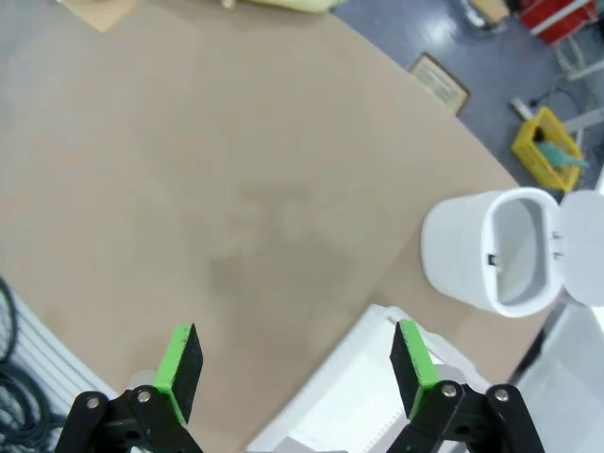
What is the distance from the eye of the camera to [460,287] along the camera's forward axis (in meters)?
0.358

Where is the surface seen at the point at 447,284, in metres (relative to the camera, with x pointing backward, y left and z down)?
(-0.386, -0.176, 0.059)

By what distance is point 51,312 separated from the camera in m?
0.375

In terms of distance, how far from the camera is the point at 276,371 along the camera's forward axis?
41.3cm

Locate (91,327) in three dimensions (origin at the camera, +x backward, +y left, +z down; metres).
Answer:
(-0.383, 0.279, 0.122)

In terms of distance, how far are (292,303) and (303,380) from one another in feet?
0.349

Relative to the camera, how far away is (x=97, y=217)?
0.380 m

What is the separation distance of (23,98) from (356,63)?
19.24 inches

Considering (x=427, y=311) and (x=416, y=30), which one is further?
(x=416, y=30)

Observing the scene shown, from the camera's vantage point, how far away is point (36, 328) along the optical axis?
500mm

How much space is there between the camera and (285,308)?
412mm

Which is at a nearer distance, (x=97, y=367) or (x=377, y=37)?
(x=97, y=367)

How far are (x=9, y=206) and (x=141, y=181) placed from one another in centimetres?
22.3

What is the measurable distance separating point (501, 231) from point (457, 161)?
0.375 feet

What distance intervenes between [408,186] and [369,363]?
0.778 ft

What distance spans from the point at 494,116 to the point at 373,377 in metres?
1.527

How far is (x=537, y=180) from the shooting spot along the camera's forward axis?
4.668 feet

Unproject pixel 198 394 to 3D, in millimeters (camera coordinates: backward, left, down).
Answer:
(-403, 136, 207)

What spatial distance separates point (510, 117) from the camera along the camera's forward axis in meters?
1.445

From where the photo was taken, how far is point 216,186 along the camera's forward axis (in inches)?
15.66

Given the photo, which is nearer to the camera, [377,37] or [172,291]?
[172,291]
